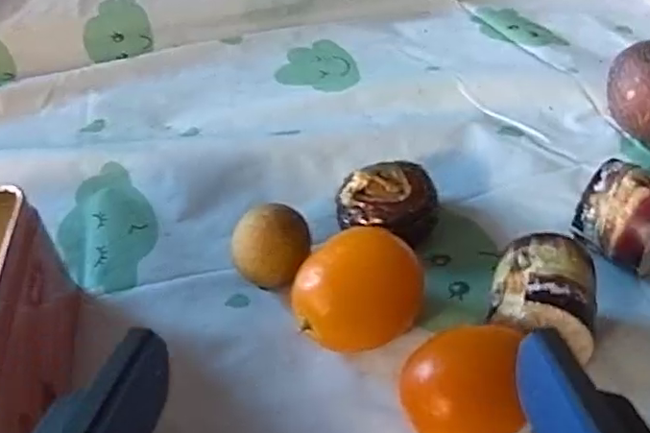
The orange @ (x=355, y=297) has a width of 39 mm.
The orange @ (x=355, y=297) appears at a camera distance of 159 mm.
